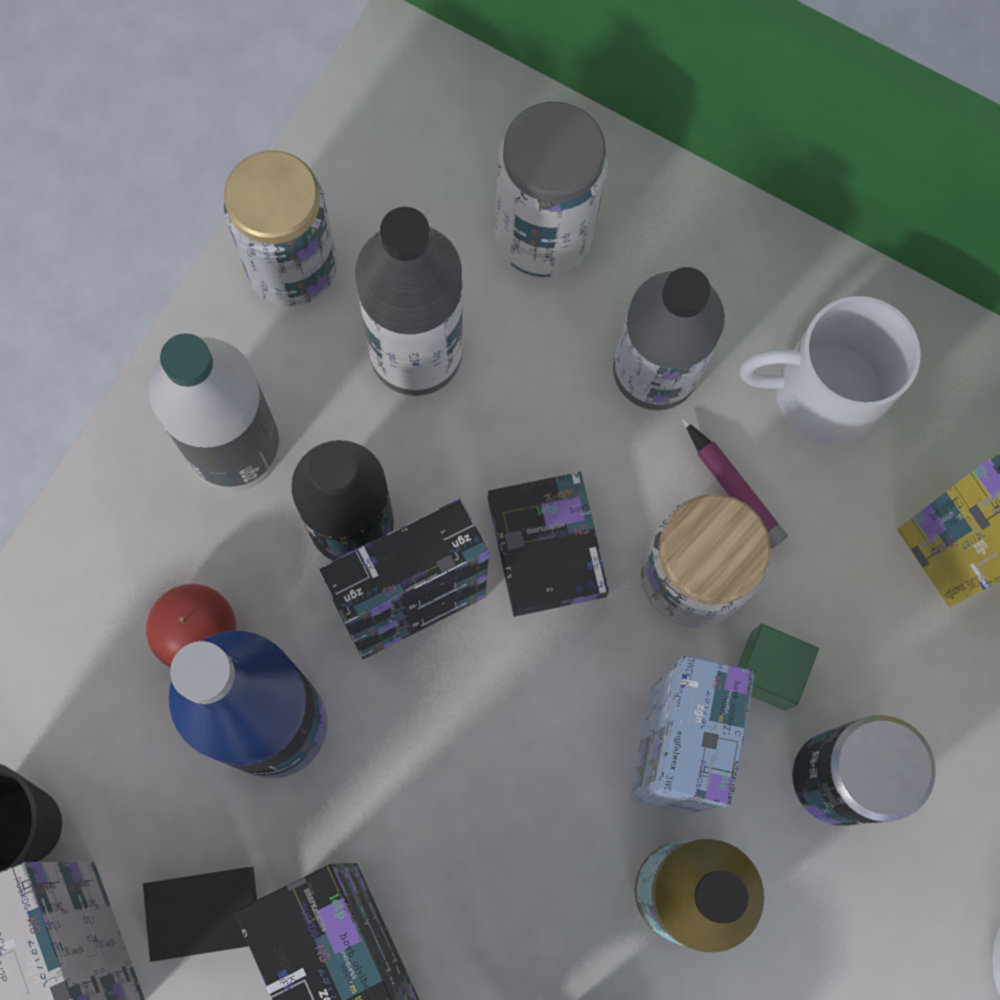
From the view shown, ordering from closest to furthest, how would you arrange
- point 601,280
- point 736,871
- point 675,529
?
point 736,871, point 675,529, point 601,280

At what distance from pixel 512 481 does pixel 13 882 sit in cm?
44.1

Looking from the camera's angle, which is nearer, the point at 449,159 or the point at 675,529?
the point at 675,529

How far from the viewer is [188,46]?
2156mm

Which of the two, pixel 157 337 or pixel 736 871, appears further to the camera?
pixel 157 337

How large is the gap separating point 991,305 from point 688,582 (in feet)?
1.159

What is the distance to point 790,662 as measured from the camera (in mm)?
1022

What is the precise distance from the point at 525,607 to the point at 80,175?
1.338 m

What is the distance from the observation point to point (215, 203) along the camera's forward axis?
6.887ft

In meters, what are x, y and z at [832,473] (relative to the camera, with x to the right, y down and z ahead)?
(0.246, -0.020, 1.099)

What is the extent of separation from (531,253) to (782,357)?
199 millimetres

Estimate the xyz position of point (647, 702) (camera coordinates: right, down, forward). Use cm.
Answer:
(10.5, 14.4, 105.6)

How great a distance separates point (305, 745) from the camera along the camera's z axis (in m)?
0.961

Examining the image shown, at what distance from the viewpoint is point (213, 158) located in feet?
6.940

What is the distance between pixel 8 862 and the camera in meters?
1.007

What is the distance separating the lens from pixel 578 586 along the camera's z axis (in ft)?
3.433

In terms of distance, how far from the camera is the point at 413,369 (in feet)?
3.432
